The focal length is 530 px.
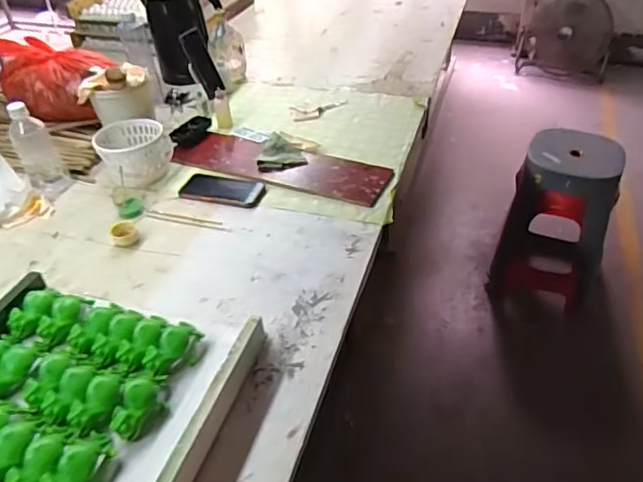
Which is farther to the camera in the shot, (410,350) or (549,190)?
(410,350)

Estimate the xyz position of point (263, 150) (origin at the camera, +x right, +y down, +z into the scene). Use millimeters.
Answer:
(-124, -197, 1144)

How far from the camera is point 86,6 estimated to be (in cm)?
179.4

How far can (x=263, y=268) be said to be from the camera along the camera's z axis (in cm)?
90.0

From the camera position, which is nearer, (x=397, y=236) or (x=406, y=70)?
(x=406, y=70)

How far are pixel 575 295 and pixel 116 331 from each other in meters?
1.49

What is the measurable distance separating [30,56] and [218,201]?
0.67 m

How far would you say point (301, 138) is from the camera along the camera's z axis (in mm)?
1203

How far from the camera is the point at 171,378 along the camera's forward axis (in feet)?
2.38

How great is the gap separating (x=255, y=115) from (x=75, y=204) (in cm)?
50.0

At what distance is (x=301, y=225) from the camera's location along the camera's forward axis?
99.1 centimetres

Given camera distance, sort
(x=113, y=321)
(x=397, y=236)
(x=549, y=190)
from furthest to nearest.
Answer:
(x=397, y=236)
(x=549, y=190)
(x=113, y=321)

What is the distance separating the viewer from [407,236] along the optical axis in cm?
230.7

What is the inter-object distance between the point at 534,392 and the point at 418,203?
3.502 ft

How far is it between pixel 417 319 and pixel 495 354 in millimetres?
325

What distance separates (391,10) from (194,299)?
156.2cm

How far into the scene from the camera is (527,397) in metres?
1.67

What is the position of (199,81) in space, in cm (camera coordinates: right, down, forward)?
(-31.2, -40.8, 135.4)

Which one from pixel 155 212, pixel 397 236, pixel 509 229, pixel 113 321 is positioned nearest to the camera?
pixel 113 321

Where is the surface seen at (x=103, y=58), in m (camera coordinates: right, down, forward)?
(-0.565, -0.473, 1.384)

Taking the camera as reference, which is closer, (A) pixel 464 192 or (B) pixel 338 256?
(B) pixel 338 256

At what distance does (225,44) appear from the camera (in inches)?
57.73

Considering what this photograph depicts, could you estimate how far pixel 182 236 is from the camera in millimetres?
973
